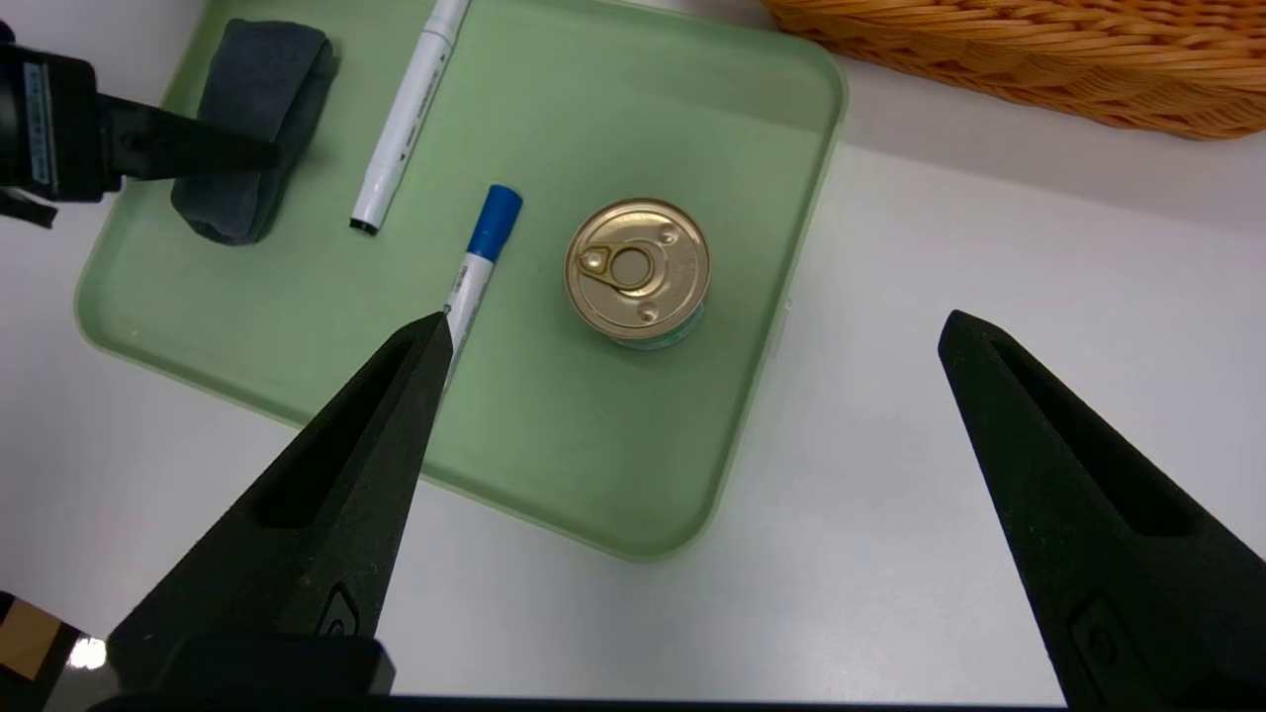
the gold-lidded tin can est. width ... 65 mm.
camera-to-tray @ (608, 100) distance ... 344 mm.
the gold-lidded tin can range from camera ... 289 mm.
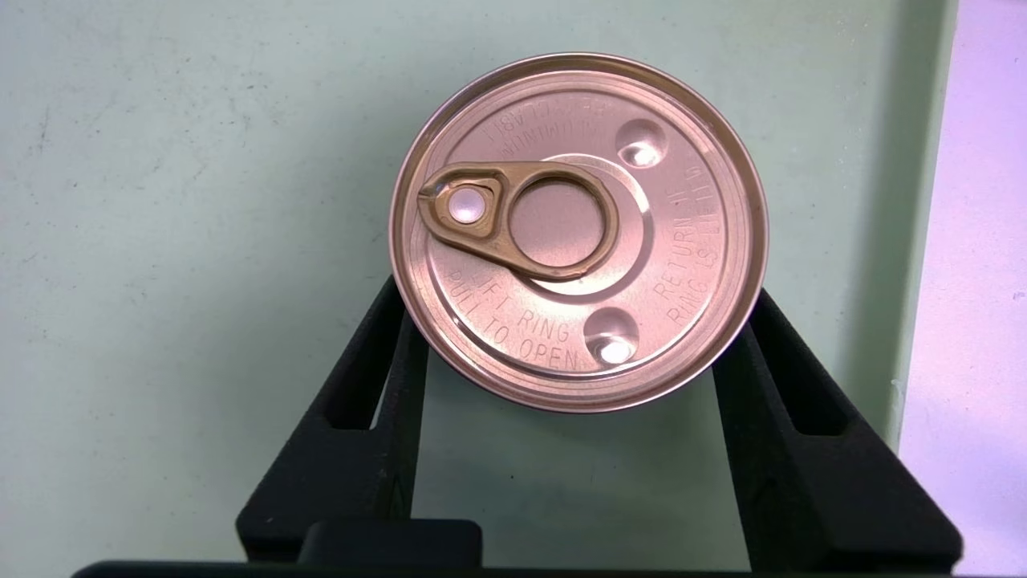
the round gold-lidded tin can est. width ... 71 mm.
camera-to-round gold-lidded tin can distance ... 98 mm.
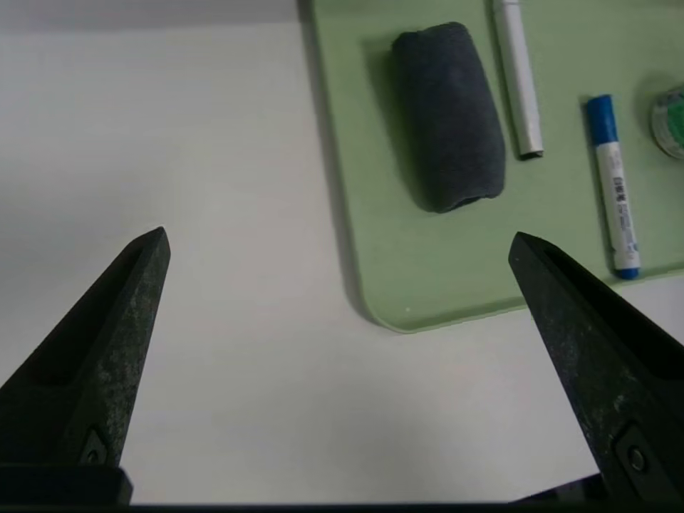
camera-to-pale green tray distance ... 386 mm.
